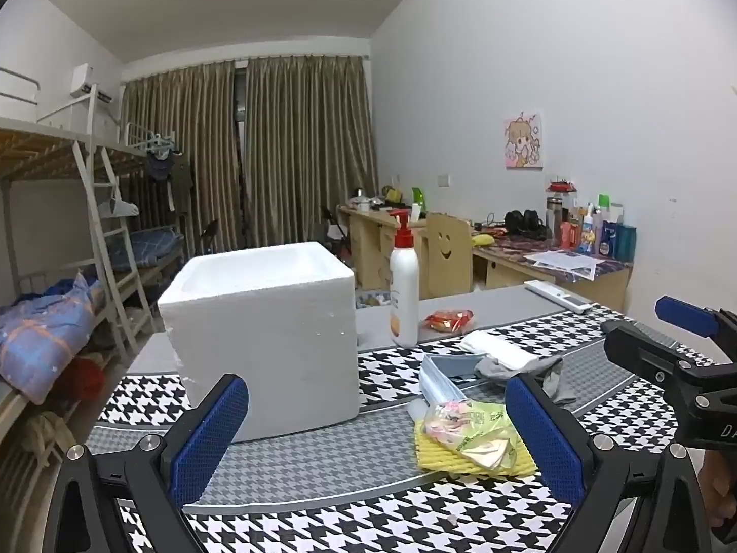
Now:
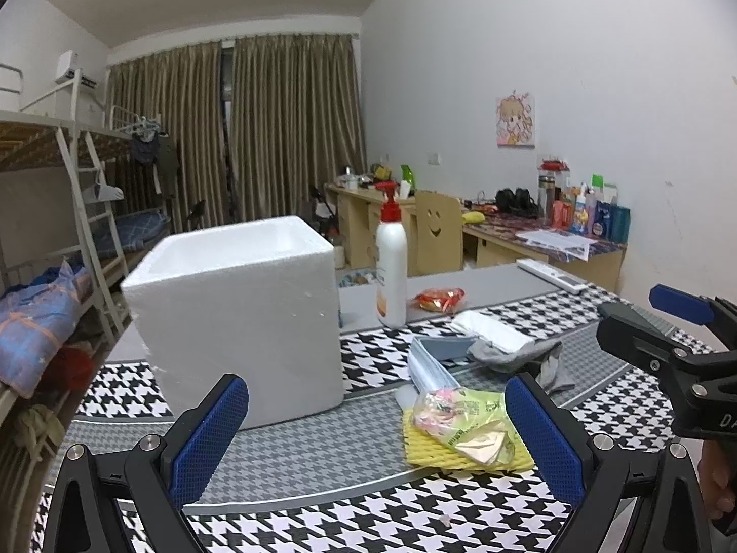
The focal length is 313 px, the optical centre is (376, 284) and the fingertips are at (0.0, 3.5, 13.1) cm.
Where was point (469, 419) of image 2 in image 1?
[475, 428]
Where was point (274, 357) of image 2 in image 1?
[297, 371]
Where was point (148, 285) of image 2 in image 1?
[183, 302]
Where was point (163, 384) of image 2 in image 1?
[192, 394]
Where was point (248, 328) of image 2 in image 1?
[274, 344]
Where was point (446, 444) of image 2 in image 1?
[454, 450]
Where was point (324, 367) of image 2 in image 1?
[340, 382]
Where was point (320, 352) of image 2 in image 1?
[339, 368]
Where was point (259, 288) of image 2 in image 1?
[285, 309]
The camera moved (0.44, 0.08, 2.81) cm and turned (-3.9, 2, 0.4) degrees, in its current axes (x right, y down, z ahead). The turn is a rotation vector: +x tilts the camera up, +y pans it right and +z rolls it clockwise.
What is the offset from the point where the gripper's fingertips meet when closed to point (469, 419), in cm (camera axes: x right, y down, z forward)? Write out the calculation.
Match in image 1: (475, 428)
Lens distortion: too large to triangulate
Depth by eye ≈ 21.7 cm
Right of the camera ≈ 7.2 cm
Down from the camera ≈ 10.4 cm
From the fingertips = (right, down, depth) - fingertips = (7.2, 10.4, 21.7) - (0.0, 3.5, 13.1) = (7.2, 6.9, 8.6) cm
Between the fingers? no
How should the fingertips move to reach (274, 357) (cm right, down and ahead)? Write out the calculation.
Match in image 1: (297, 371)
Lens distortion: too large to triangulate
Depth by eye ≈ 24.2 cm
Right of the camera ≈ -8.3 cm
Down from the camera ≈ 6.0 cm
From the fingertips = (right, down, depth) - fingertips = (-8.3, 6.0, 24.2) - (0.0, 3.5, 13.1) = (-8.3, 2.5, 11.1) cm
Between the fingers? no
